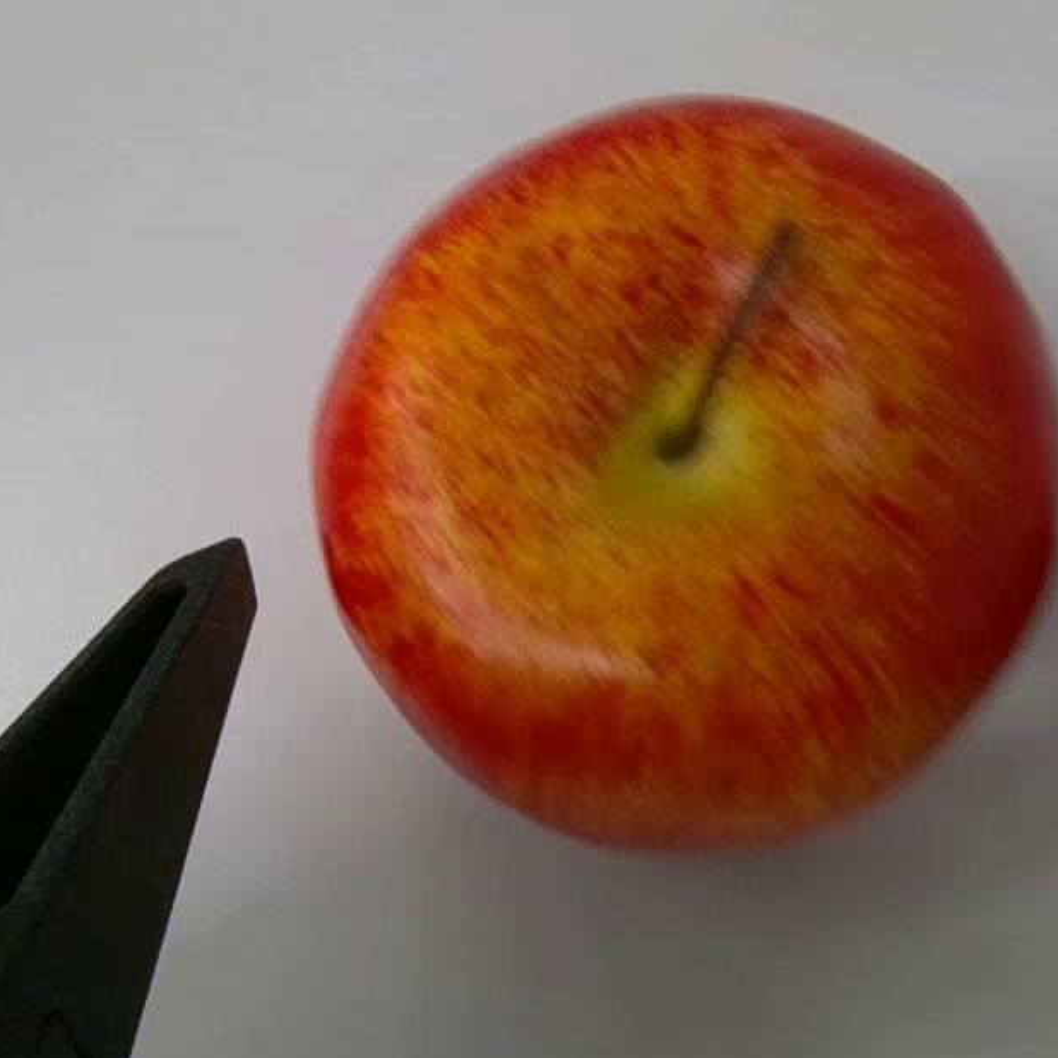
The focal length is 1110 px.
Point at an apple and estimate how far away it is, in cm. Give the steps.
Location: (687, 430)
Edge pixels: (686, 98), (686, 848)
Size in pixels = 848 - 98 = 750 px
Real size ≈ 8.3 cm
Depth = focal length · real size / size in pixels = 1110 · 8.3 / 750 = 12.3 cm
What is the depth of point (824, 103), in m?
0.210
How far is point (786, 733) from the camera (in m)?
0.111
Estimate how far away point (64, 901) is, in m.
0.082
